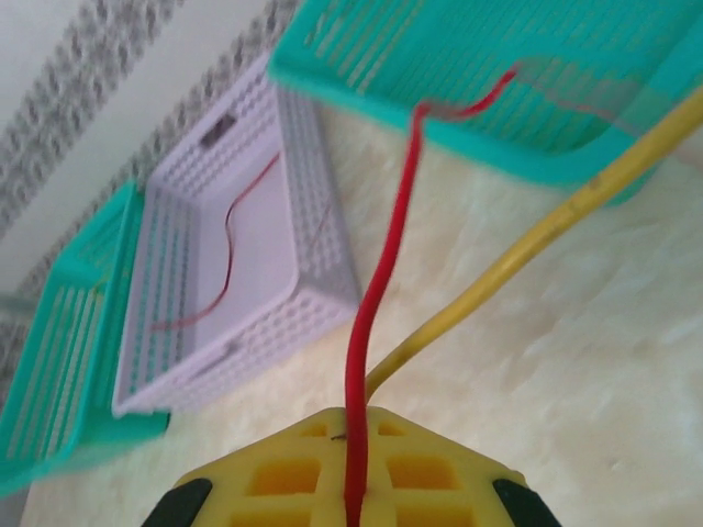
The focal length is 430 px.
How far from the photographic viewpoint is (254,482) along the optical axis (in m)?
0.066

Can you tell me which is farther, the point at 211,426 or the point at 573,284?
the point at 211,426

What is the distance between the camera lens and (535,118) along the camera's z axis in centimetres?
30.8

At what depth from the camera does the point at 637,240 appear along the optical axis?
237 millimetres

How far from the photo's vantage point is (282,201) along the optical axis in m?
0.492

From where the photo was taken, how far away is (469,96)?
14.17 inches

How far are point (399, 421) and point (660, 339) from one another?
0.640 feet

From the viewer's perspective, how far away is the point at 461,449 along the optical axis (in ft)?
0.238

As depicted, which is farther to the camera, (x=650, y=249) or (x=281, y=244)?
(x=281, y=244)

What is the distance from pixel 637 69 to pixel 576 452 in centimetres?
23.6

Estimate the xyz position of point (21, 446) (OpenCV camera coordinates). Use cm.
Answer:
(-41.3, 22.3, 53.4)

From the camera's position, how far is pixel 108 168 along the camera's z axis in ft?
2.031

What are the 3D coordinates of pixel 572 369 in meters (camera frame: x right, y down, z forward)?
(0.121, 0.055, 0.235)

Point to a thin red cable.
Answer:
[379, 286]

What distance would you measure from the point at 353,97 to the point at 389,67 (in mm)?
196

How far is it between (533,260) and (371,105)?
0.140 m

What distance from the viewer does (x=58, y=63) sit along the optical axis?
494 millimetres

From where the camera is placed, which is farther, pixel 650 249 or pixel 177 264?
pixel 177 264
